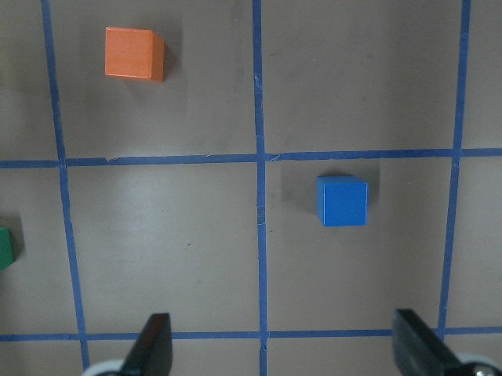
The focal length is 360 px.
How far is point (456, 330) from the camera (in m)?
0.486
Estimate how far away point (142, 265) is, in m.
0.473
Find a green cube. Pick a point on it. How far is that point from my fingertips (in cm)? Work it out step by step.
Where the fingertips would meet: at (280, 321), depth ≈ 16.0 cm
Green cube: at (5, 248), depth ≈ 45.8 cm
Ahead = object depth - fingertip depth = 45.8 - 16.0 = 29.8 cm
Right of the fingertips ≈ -32.8 cm
Down from the fingertips ≈ 2.0 cm
Distance = sqrt(ahead^2 + right^2 + down^2) = sqrt(29.8^2 + (-32.8)^2 + 2.0^2) = 44.4 cm
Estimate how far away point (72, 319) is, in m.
0.487
